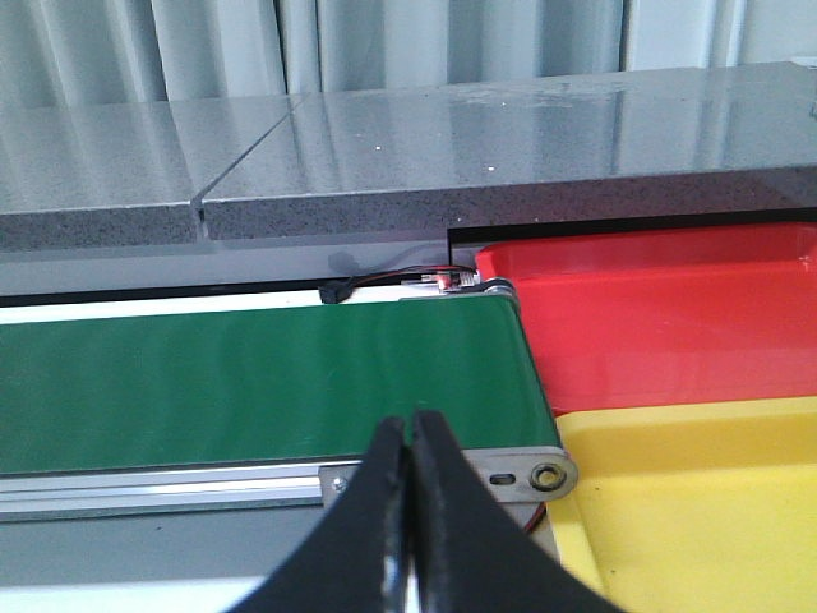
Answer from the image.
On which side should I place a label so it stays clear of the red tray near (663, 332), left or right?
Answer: Left
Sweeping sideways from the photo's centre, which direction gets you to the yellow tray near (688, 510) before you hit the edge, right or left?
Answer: Right
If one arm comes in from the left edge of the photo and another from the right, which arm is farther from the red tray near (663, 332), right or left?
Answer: Left
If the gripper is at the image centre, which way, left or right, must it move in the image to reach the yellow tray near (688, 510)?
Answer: Right
